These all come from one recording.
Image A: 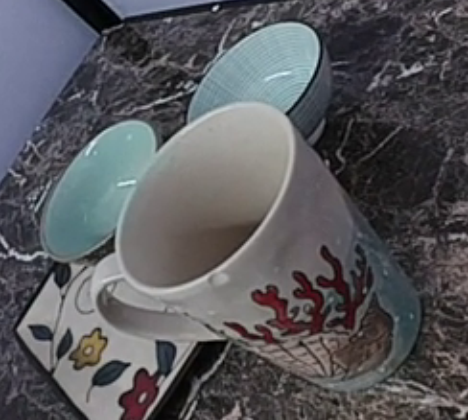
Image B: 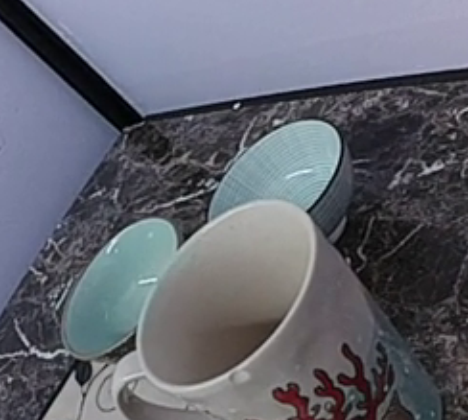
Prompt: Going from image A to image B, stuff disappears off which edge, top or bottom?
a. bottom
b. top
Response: a. bottom

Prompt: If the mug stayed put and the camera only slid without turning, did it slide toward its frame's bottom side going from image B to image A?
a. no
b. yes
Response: b. yes

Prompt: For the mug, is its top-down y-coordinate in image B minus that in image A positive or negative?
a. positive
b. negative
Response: a. positive

